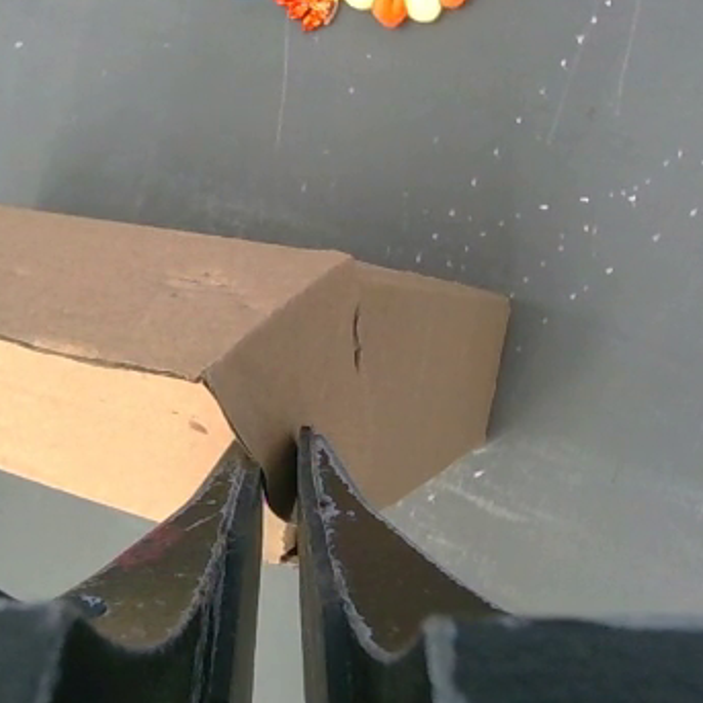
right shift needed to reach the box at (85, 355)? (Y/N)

N.

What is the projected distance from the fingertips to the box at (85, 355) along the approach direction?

2.1 centimeters.

